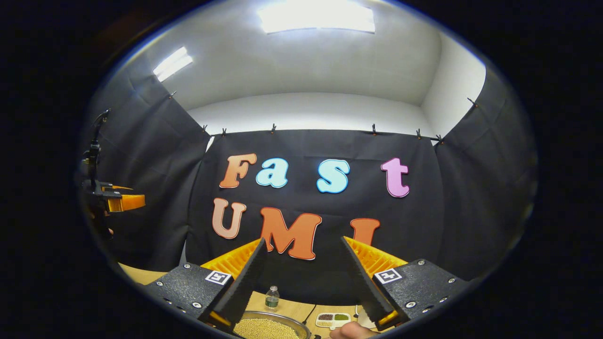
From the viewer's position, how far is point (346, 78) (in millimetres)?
1810

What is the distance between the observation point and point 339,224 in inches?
27.68

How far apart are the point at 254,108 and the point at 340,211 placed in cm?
235.3

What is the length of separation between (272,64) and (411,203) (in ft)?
8.132

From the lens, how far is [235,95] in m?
2.389

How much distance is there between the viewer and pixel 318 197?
0.795 meters

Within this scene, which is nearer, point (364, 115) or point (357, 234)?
point (357, 234)

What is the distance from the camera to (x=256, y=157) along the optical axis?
1.036m

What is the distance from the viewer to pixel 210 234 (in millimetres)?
832

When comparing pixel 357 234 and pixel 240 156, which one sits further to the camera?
pixel 240 156

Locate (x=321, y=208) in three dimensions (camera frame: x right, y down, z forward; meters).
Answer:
(0.103, 0.210, 0.762)

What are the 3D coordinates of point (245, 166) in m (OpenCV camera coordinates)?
(-0.400, -0.052, 1.011)

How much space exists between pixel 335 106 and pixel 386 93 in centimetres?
98.6

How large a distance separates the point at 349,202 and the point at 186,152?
4.250 feet

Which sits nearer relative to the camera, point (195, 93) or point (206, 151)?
point (206, 151)

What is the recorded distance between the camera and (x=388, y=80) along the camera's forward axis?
157.5cm

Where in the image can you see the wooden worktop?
(292, 309)

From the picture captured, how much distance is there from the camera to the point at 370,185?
2.449 feet
